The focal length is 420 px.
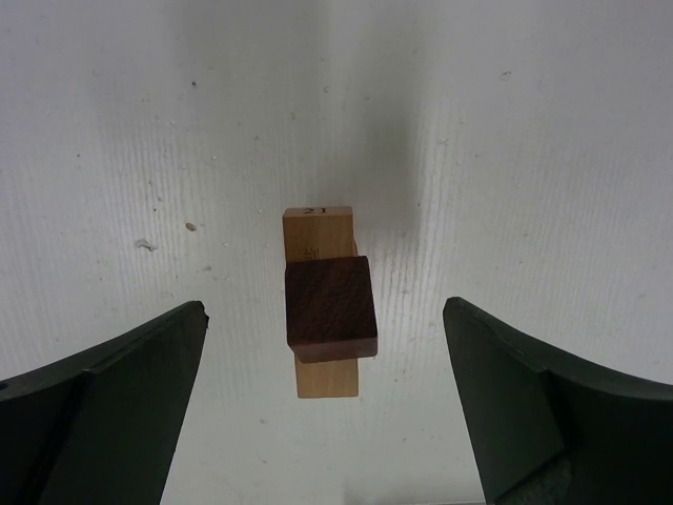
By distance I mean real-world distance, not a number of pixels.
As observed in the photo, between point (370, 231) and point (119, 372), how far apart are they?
14.8 centimetres

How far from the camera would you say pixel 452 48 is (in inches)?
7.52

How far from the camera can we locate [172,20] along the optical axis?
0.613ft

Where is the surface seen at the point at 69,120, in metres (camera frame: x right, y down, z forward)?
(-0.131, -0.066, 0.201)

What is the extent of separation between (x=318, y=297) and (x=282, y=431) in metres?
0.155

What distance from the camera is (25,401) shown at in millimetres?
66

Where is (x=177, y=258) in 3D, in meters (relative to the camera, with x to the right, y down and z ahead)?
(-0.087, 0.001, 0.224)

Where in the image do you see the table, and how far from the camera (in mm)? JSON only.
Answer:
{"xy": [125, 126], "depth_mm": 202}

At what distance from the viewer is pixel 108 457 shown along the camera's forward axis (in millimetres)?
88

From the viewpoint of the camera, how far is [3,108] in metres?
0.199

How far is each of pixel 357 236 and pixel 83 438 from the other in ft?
0.524

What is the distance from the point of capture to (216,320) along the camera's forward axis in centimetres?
23.6

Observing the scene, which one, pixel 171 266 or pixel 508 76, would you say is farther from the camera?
pixel 171 266

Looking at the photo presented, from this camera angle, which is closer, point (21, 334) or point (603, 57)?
point (603, 57)

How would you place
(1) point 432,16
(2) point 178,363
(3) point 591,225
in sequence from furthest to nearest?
(3) point 591,225 > (1) point 432,16 > (2) point 178,363

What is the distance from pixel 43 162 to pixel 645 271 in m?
0.324

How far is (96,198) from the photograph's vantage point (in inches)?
8.39

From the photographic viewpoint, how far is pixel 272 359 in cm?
24.5
